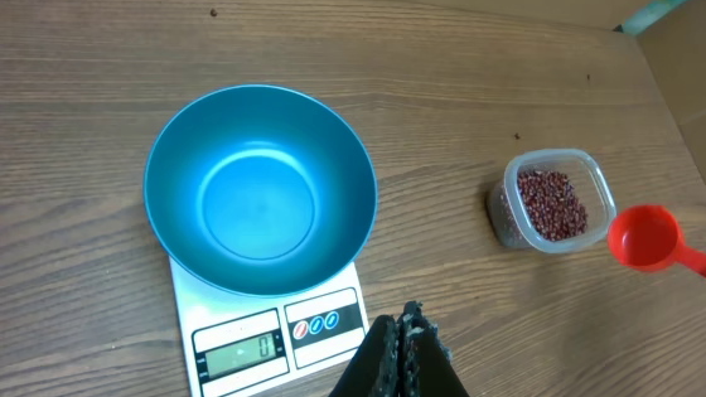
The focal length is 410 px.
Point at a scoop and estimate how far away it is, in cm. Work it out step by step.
Pixel: (646, 236)
Opposite edges: (643, 271), (680, 229)
Size in pixels = sqrt((680 - 643)^2 + (271 - 229)^2) = 56 px
Physical size: about 5.1 cm
Distance = focal length * physical size / size in pixels = 410 * 5.1 / 56 = 37.3 cm
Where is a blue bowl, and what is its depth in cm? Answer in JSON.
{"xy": [261, 188], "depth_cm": 36.3}
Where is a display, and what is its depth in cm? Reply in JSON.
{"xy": [250, 352], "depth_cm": 33.4}
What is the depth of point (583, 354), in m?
0.509
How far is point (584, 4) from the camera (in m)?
0.718
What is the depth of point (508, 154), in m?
0.572
